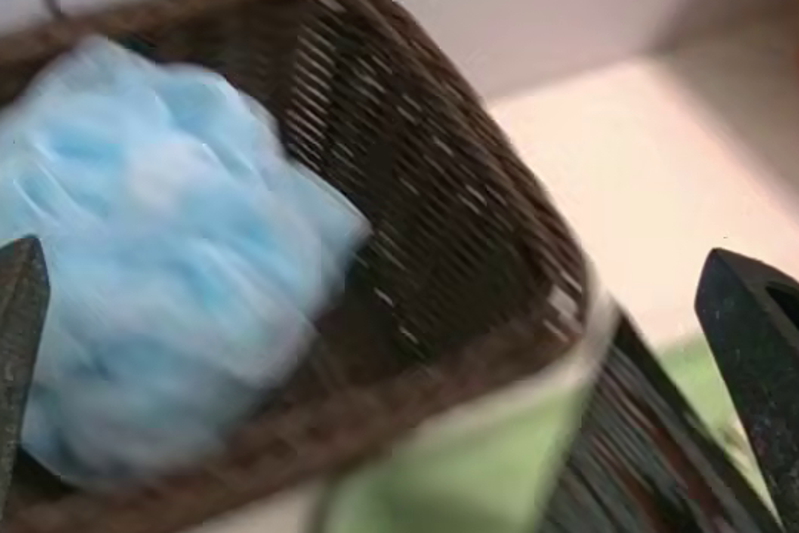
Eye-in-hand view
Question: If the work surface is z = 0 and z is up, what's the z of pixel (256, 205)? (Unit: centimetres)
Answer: 11.7 cm

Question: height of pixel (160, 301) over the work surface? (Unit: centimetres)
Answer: 10.9 cm

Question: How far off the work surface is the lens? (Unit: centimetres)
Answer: 31.8 cm

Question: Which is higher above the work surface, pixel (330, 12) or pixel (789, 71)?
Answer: pixel (330, 12)

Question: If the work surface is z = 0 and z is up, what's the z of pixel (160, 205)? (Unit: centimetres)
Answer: 12.3 cm

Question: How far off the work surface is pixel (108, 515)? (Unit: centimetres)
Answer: 9.9 cm

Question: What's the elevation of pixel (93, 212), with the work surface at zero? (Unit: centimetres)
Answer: 12.3 cm

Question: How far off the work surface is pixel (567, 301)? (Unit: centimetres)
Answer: 9.9 cm

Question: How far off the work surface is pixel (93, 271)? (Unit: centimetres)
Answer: 11.5 cm

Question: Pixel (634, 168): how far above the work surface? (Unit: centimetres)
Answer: 0.0 cm

